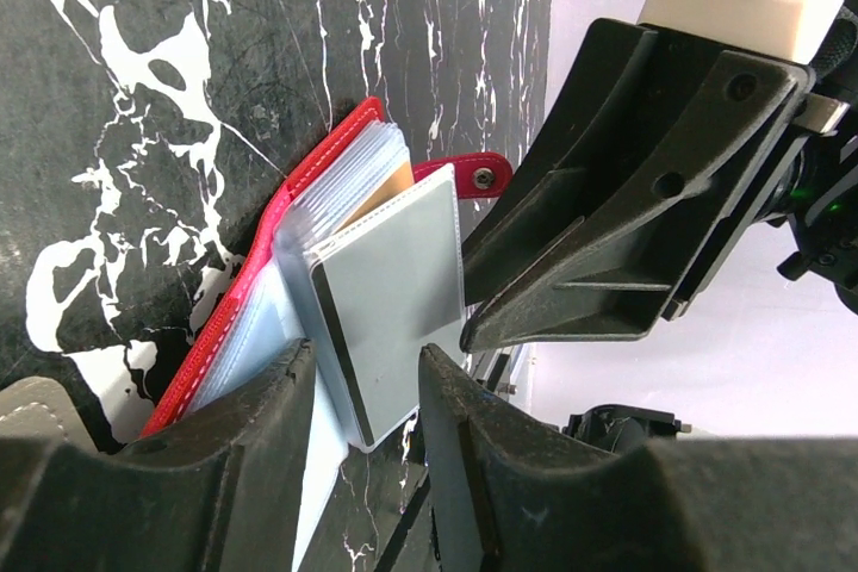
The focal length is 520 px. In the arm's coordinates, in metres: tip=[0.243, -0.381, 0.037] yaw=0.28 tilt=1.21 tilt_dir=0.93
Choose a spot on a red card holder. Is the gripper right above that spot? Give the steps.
Red card holder: pixel (368, 112)
Where the gripper would land: (344, 348)
Gap right in the picture ≈ 0.046 m
Gap up in the picture ≈ 0.069 m
Picture right, in the arm's axes = (cos(yaw), sin(yaw)) = (cos(0.28), sin(0.28)) = (0.961, 0.276)
Picture up, in the arm's axes = (-sin(yaw), cos(yaw)) = (-0.276, 0.961)
Move = gap right * picture right + gap up * picture up = 0.046 * (0.961, 0.276) + 0.069 * (-0.276, 0.961) = (0.025, 0.079) m
Goal = tip + move = (0.243, -0.381) + (0.025, 0.079) = (0.268, -0.302) m
Length of the move = sqrt(0.025^2 + 0.079^2) = 0.083 m
Lined up (within 0.02 m)? 0.083 >= 0.02, so no
